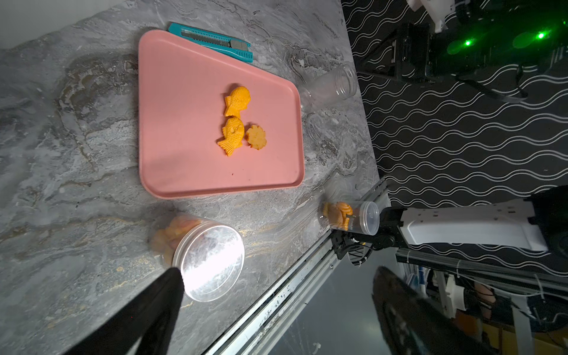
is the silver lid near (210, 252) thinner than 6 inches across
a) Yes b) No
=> a) Yes
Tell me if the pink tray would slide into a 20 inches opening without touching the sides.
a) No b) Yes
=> b) Yes
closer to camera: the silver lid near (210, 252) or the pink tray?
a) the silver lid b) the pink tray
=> a) the silver lid
